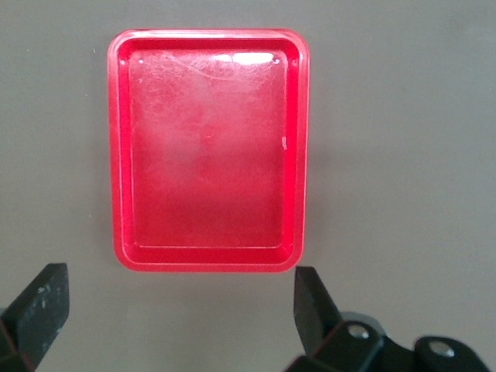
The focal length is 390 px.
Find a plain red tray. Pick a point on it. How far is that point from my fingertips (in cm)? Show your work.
Where the fingertips would meet: at (185, 274), depth ~ 16.4 cm
Plain red tray: at (209, 103), depth ~ 54.2 cm
Forward = object depth - fingertip depth = 54.2 - 16.4 = 37.8 cm
Right of the fingertips ~ 0.9 cm
Down from the fingertips ~ -10.3 cm
Total distance = sqrt(forward**2 + right**2 + down**2) = sqrt(37.8**2 + 0.9**2 + (-10.3)**2) = 39.2 cm
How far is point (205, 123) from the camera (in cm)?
54.5
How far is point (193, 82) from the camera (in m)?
0.538
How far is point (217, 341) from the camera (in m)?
0.591
